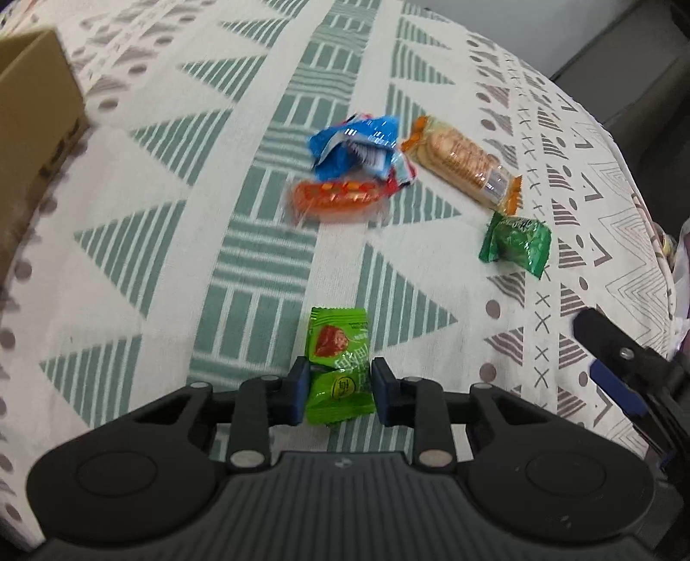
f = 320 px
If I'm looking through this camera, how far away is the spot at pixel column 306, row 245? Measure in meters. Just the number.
0.185
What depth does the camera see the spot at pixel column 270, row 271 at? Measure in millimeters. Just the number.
176
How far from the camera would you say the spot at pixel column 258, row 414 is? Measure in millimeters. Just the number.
78
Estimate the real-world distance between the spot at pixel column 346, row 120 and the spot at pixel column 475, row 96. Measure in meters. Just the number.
0.163
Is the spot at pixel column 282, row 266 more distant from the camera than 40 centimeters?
No
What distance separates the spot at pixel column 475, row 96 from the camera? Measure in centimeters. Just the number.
27.2
